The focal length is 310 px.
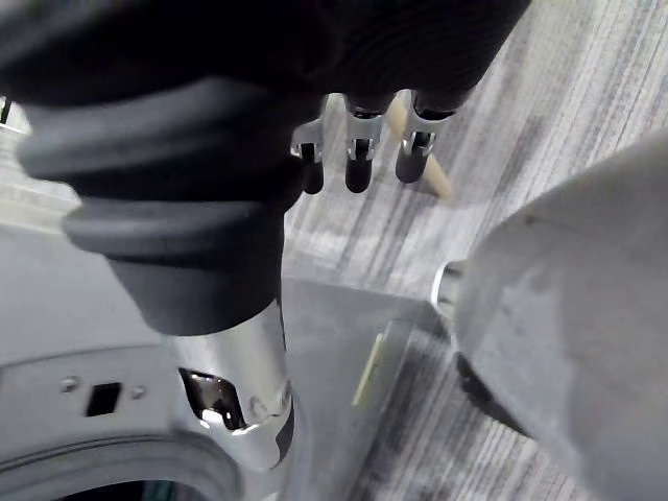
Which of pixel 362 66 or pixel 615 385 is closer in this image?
pixel 362 66

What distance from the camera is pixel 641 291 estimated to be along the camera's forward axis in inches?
4.05

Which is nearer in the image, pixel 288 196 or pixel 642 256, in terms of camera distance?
pixel 288 196

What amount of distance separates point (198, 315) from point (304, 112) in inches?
1.73

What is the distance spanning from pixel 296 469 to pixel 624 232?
12.77 inches

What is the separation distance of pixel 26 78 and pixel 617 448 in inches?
6.79

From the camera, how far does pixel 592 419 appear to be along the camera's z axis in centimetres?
10.6

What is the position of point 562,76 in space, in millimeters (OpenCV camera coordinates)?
(340, -265, 449)

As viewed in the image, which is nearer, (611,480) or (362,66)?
(362,66)

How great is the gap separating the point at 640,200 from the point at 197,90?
162 mm

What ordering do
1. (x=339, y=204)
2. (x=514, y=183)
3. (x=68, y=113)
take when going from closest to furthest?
(x=68, y=113) < (x=514, y=183) < (x=339, y=204)

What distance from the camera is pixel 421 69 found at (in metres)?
0.08

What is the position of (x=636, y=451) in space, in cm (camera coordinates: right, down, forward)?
(9.6, 5.8, 9.4)

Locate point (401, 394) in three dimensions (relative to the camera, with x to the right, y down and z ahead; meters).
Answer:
(0.122, 0.210, 0.502)

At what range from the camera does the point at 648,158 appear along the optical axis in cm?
10.9

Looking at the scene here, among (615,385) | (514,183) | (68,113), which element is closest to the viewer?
(68,113)

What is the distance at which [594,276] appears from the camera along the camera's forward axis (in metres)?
0.12

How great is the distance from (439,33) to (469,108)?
530 millimetres

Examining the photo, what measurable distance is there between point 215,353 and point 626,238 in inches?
5.79

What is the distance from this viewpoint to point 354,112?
0.416 feet

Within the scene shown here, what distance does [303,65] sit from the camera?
0.189ft

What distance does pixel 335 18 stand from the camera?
5.7 cm

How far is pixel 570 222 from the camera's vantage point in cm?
11.5
